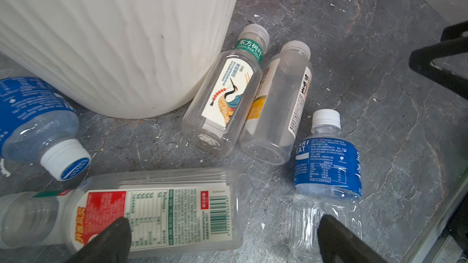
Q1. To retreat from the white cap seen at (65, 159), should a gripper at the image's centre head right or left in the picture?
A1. right

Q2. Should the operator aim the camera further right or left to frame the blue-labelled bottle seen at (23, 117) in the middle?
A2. left

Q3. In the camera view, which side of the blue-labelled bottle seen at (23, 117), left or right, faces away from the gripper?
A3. left

